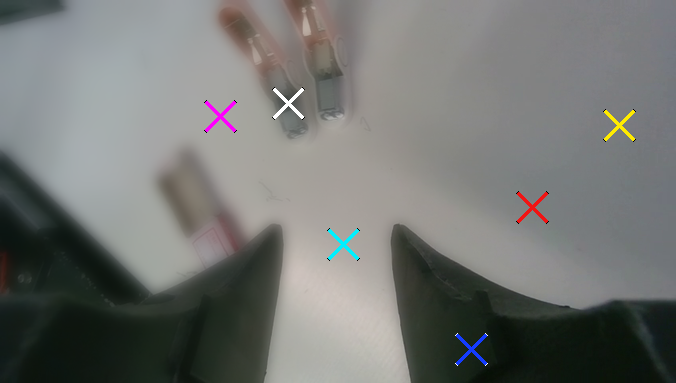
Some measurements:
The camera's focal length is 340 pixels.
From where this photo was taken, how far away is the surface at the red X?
21.2 cm.

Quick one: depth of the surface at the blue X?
6.2 cm.

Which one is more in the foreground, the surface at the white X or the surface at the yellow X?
The surface at the yellow X.

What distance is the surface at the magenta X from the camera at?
30.5 cm.

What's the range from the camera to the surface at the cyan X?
25.8 cm.

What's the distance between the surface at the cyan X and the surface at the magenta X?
15.9 cm.

